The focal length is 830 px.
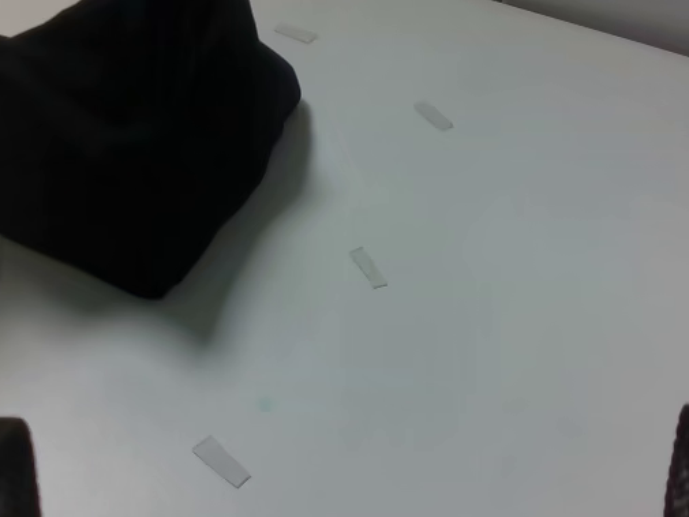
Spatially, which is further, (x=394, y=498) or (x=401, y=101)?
(x=401, y=101)

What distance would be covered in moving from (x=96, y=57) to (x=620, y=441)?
31.5 centimetres

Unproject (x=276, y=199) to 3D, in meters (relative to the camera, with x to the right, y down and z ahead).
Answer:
(-0.041, -0.035, 0.500)

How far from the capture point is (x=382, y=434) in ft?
1.329

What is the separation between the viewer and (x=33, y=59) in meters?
0.388

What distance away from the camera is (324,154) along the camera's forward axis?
1.738 feet

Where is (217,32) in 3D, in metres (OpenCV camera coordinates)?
(-0.063, -0.112, 0.410)

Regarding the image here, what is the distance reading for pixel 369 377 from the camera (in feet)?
1.396

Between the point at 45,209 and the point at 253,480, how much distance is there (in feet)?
0.555

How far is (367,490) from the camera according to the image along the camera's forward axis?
38.6 centimetres

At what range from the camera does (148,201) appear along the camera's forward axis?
416 millimetres

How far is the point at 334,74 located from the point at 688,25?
27.3 centimetres

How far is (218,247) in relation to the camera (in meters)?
0.471

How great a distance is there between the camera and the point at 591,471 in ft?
1.329

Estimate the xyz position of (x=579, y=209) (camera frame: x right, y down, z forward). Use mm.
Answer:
(146, -31, 521)

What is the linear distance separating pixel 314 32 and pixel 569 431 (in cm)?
34.7

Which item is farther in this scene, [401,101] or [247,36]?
[401,101]

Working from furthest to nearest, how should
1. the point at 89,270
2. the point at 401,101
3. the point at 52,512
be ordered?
the point at 401,101
the point at 89,270
the point at 52,512

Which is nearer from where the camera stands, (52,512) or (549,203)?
(52,512)

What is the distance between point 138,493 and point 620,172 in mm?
361

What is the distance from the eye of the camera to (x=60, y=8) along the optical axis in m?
0.596

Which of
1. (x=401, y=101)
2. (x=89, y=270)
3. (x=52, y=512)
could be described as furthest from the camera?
(x=401, y=101)

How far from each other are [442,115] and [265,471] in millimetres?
287
